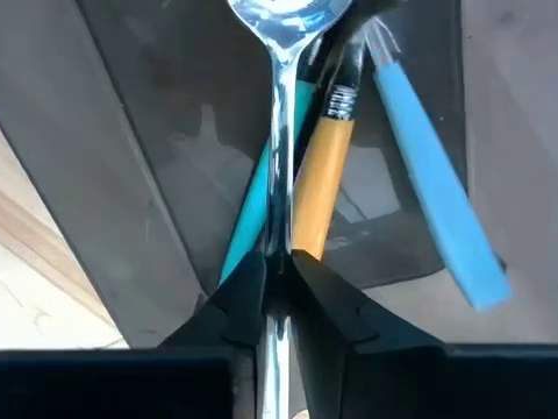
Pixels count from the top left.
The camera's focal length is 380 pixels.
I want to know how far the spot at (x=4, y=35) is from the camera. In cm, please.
12.5 cm.
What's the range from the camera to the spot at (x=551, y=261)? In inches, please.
7.0 in.
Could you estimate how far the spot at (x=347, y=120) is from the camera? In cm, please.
13.5 cm.
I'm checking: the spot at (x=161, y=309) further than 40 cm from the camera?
No.
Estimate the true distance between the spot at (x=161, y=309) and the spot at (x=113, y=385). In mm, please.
159 mm.
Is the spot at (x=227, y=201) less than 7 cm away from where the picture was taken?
No.
